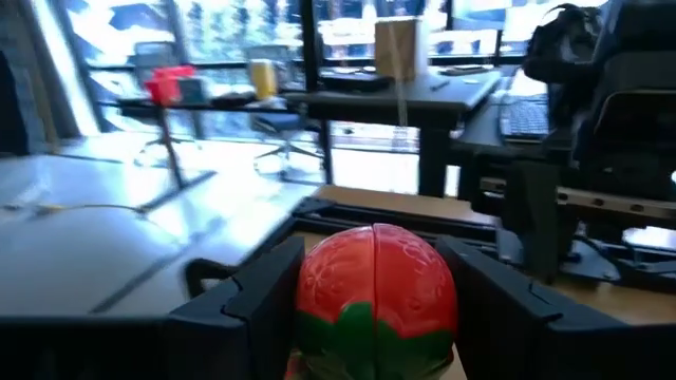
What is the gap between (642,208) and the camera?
22.0cm

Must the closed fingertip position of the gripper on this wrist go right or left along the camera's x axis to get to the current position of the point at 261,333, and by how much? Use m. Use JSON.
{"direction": "left", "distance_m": 0.025}

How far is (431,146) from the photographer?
76.0 centimetres

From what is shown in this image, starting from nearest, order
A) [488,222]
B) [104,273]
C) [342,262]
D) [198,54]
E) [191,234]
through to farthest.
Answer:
1. [342,262]
2. [488,222]
3. [104,273]
4. [191,234]
5. [198,54]

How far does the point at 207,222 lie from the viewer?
2.19 m

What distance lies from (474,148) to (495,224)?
0.24 meters

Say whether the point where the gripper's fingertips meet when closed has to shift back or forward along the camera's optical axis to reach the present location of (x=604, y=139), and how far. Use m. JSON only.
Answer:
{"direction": "forward", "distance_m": 0.120}

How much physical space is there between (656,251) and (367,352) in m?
0.52

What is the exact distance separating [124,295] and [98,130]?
11.033 ft

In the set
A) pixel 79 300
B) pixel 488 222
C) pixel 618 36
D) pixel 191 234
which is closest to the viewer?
pixel 618 36

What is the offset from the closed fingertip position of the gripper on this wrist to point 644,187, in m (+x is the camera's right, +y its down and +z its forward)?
(0.187, -0.023, 0.110)

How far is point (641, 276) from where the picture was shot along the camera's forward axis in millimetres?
398

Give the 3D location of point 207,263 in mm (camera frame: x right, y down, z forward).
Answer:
(-165, 87, 421)

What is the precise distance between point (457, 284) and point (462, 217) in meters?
0.48

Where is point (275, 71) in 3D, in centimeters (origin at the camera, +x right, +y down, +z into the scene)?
(-38.6, -71.5, 199.5)

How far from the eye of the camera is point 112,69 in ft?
12.01

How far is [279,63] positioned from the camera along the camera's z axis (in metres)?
2.08

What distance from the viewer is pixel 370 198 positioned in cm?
61.5

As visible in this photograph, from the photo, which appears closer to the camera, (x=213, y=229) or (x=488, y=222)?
(x=488, y=222)

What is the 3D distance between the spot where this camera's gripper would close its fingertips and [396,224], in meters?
0.43

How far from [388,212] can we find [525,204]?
0.34 m

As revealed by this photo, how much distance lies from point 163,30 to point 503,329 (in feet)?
13.14

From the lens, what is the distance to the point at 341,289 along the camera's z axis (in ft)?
0.26

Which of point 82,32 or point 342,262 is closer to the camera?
point 342,262

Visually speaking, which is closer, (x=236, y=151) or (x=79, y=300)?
(x=79, y=300)

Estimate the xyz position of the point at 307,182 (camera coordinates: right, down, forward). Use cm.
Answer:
(-26.7, -9.1, 274.9)

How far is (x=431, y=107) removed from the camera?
0.72 meters
